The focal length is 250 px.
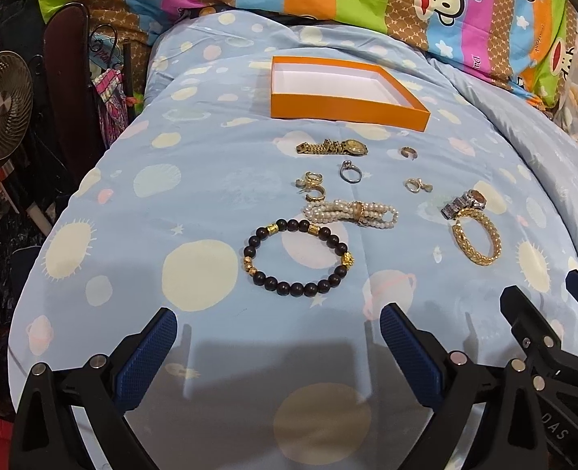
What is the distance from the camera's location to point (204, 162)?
220 millimetres

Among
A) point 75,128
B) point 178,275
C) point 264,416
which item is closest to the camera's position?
point 264,416

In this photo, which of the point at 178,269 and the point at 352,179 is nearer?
the point at 178,269

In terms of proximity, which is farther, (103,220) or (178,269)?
(103,220)

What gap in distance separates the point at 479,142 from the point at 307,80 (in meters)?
0.30

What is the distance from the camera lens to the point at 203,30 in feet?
1.52

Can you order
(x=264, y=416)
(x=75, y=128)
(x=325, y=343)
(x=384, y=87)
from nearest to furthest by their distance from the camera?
(x=264, y=416), (x=325, y=343), (x=384, y=87), (x=75, y=128)

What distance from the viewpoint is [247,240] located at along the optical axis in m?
0.17

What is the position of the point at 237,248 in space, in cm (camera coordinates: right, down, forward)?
(-3.5, 0.9, 16.6)

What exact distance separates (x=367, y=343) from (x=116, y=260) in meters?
0.18

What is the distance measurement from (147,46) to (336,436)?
33.93 inches

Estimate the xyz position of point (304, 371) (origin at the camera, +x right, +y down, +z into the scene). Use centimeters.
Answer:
(0.9, 7.3, 12.0)

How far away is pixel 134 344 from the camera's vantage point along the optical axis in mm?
73

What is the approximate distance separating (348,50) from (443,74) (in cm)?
29.1

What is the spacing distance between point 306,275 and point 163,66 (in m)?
0.65

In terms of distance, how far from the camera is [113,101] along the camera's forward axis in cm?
38.3

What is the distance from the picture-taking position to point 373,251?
0.552 feet

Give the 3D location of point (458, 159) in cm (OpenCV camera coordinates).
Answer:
(21.0, -9.1, 24.6)

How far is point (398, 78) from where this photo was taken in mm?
428

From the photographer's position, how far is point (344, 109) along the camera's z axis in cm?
26.1

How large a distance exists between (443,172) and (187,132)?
289 millimetres

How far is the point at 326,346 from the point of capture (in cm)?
12.9

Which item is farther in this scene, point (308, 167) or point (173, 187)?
point (308, 167)
